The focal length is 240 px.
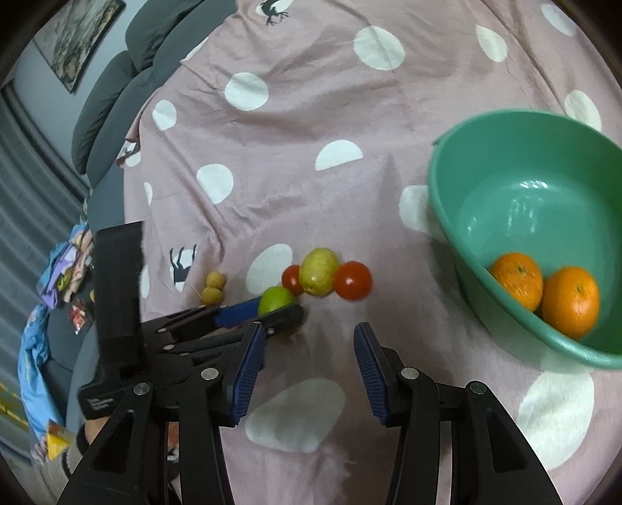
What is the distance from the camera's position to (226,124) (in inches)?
12.82

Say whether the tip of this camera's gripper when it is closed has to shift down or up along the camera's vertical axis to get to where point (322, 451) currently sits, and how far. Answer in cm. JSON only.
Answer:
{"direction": "down", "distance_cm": 6.4}

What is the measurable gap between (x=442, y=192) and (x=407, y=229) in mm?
49

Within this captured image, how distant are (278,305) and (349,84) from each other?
29.5 centimetres

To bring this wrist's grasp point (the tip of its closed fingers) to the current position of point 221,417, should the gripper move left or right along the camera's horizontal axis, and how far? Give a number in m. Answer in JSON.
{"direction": "left", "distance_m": 0.028}

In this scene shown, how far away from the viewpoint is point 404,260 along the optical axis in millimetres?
161

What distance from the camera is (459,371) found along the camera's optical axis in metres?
0.10

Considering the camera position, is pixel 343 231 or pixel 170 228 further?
pixel 170 228

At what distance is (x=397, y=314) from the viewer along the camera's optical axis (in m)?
0.15

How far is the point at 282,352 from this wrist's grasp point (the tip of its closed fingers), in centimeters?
8.1

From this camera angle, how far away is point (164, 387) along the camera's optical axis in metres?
0.07

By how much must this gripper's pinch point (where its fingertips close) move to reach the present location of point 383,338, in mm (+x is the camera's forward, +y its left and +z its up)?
(25, -49, -13)

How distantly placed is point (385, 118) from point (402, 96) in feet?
0.14

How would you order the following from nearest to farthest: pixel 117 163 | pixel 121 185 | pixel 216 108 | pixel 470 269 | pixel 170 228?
1. pixel 470 269
2. pixel 216 108
3. pixel 170 228
4. pixel 117 163
5. pixel 121 185

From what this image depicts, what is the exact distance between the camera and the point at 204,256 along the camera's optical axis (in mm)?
322

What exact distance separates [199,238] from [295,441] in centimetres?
33.0

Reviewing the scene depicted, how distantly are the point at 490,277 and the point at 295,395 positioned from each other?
5.65 inches

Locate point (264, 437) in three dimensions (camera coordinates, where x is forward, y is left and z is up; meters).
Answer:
(0.121, 0.029, -0.108)

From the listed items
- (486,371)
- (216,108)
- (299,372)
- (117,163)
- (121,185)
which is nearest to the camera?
(486,371)

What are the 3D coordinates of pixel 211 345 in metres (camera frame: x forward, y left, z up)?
(0.133, 0.060, -0.048)

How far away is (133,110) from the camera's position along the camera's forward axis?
46.2cm

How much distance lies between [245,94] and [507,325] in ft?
1.28

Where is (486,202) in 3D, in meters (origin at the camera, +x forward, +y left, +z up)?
(0.161, -0.153, 0.056)

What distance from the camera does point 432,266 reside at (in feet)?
0.45

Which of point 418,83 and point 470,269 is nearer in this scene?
point 470,269

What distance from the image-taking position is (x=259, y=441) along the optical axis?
12.1 centimetres

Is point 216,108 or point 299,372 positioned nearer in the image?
point 299,372
